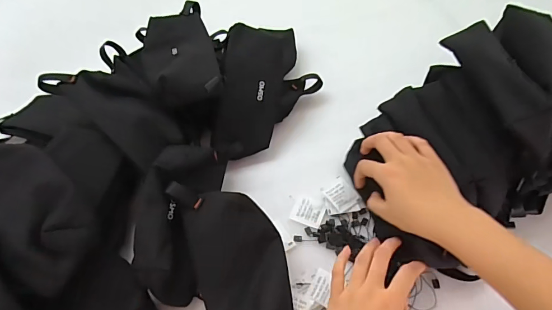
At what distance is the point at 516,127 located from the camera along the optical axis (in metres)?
0.38

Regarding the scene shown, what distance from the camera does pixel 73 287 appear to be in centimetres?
38.7

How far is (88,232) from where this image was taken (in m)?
0.41

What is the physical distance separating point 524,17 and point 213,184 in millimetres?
430

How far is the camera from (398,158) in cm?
42.3

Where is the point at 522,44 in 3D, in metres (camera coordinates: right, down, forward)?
(0.289, -0.130, 0.442)

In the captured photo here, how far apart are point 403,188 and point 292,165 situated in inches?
7.09

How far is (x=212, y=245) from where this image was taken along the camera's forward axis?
0.43m

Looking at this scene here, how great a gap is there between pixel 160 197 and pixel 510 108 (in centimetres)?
38.3

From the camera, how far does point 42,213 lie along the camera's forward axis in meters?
0.39

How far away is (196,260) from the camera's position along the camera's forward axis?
1.397ft

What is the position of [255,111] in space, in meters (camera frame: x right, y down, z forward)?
(-0.029, -0.061, 0.527)

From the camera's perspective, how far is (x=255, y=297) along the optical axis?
400 millimetres

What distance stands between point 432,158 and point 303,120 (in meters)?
0.21

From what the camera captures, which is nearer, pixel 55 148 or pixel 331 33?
pixel 55 148

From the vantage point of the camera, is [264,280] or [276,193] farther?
[276,193]

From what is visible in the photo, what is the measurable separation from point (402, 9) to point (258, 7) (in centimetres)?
32.7

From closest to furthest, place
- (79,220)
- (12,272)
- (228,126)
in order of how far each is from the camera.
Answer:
(12,272)
(79,220)
(228,126)

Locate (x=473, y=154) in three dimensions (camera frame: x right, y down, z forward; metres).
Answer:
(0.222, 0.000, 0.423)

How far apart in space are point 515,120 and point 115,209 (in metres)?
0.45

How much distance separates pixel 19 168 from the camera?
41.2 centimetres

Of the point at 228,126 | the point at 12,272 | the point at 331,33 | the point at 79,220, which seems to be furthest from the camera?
the point at 331,33
